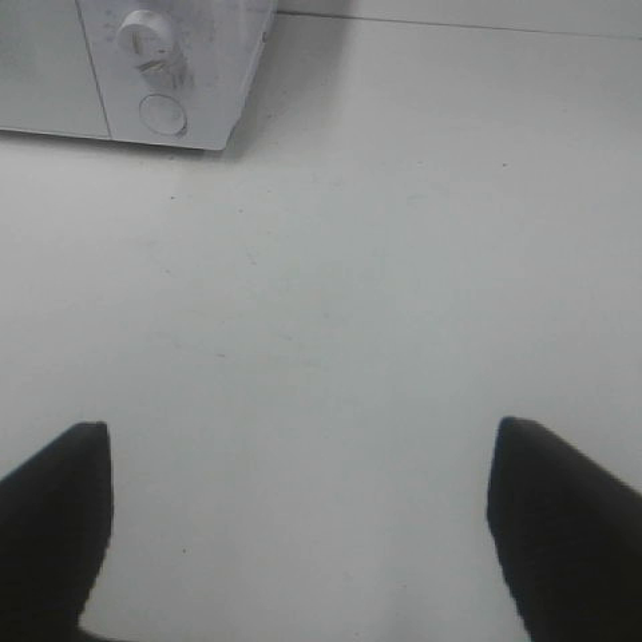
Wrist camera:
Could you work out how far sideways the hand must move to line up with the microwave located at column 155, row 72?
Left: 94 mm.
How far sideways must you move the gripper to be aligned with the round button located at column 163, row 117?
Left: 94 mm.
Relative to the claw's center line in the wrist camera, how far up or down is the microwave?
Up: 50 mm.
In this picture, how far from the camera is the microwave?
477 mm.
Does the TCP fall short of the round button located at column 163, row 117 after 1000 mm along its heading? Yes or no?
No.
